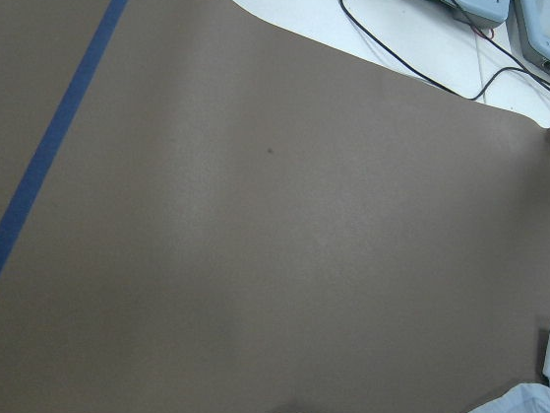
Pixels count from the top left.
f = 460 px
In this image, the depth of pixel (473, 177) is roughly 34.8 cm.
With pixel (8, 309) set to zero depth, pixel (317, 340) sits at 4.3 cm.
Relative to the camera, pixel (336, 74) sits at a depth of 34.8 cm.
Pixel (188, 88) sits 29.6 cm from the camera.
From where the picture was taken, pixel (135, 319) is about 22.1 cm away.
The direct distance between pixel (135, 319) and pixel (8, 309) works out to 5.5 cm.
Pixel (317, 340) and pixel (198, 15) sit about 23.7 cm from each other.
In this image, the depth of pixel (198, 15) is roughly 32.8 cm.
